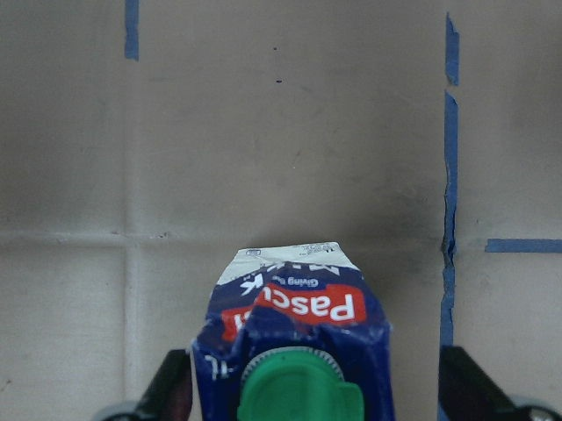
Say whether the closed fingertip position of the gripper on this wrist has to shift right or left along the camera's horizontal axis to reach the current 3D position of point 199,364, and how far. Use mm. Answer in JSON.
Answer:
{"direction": "left", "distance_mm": 36}

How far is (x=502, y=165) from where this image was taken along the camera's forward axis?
0.30 m

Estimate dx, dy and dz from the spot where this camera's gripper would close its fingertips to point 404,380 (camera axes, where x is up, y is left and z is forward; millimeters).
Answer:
(-71, -80, 149)

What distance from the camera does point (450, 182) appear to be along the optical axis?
0.30 metres

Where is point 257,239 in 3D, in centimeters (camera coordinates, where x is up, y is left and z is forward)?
(-2.2, 1.9, 30.6)

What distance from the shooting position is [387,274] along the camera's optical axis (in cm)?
30.7

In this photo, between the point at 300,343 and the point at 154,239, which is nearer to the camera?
the point at 300,343

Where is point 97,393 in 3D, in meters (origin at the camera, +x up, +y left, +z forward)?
(-0.139, 0.141, 0.308)

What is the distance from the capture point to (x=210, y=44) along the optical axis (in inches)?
11.88

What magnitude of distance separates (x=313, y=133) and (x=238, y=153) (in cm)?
5.8

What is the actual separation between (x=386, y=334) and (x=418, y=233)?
0.634 ft

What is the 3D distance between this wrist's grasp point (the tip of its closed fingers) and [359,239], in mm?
157

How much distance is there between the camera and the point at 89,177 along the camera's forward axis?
0.30 m

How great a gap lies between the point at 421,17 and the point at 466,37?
0.119 feet

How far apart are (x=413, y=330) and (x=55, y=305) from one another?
0.27 metres

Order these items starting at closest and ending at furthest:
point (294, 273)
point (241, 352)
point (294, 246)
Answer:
point (241, 352) < point (294, 273) < point (294, 246)

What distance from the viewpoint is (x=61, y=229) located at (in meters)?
0.30

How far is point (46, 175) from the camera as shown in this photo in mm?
304

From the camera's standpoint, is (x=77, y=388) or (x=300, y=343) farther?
(x=77, y=388)

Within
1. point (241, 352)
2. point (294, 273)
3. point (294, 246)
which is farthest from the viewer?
point (294, 246)

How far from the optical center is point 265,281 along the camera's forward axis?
0.528ft

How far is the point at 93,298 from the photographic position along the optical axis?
0.31 metres

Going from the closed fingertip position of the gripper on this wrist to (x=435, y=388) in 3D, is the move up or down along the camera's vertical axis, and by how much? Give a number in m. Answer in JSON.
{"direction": "down", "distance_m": 0.078}

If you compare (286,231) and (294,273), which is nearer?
(294,273)

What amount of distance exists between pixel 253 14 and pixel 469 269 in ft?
0.82

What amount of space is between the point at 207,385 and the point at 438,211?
0.777ft

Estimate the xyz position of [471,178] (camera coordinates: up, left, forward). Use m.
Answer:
(0.024, -0.141, 0.305)
